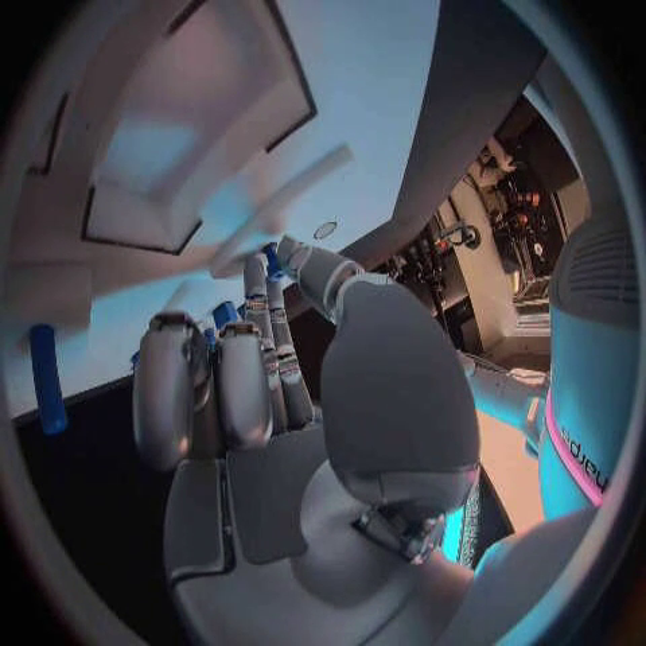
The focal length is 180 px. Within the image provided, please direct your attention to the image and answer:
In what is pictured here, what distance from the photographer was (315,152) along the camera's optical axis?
0.076 metres

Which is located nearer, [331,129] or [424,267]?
[331,129]

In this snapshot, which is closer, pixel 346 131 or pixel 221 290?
pixel 346 131

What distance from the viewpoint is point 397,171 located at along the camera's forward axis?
12.4 centimetres

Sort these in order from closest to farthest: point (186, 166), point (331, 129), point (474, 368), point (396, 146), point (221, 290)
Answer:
point (186, 166) < point (331, 129) < point (396, 146) < point (221, 290) < point (474, 368)

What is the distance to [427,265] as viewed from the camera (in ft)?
1.688

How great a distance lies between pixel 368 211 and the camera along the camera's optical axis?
0.170 meters

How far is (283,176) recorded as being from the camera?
79mm

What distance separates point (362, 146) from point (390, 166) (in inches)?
1.75

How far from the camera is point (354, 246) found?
27.0cm

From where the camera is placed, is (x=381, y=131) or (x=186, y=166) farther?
(x=381, y=131)

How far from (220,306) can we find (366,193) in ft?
0.529

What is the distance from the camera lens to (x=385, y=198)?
0.161 metres

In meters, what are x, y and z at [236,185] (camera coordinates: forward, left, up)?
(0.067, 0.037, 0.049)

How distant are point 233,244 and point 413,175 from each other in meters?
0.170

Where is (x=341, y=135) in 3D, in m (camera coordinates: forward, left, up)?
(0.072, -0.011, 0.075)

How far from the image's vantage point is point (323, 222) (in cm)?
14.0

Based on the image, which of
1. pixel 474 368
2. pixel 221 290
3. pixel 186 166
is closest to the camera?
pixel 186 166

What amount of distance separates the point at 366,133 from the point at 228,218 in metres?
0.084

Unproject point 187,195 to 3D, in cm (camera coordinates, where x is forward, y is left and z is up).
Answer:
(4.4, 4.3, 3.3)

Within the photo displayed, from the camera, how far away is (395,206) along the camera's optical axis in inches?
7.64

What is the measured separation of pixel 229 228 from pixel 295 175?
44 millimetres

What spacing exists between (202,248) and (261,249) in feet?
0.141
